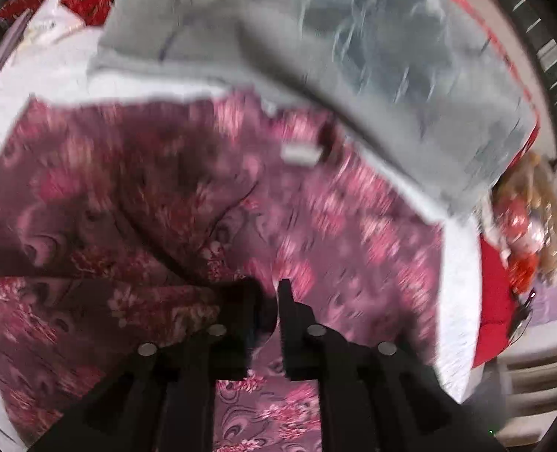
Prompt: What's the z-distance of the point at (436,73) from the camera?
Response: 0.139 m

Prompt: Between the point at (318,56) and the point at (392,217), which is nearer the lens?
Response: the point at (318,56)

Prompt: Which has the larger distance to the camera, the point at (223,201) or the point at (185,355)?
Response: the point at (223,201)

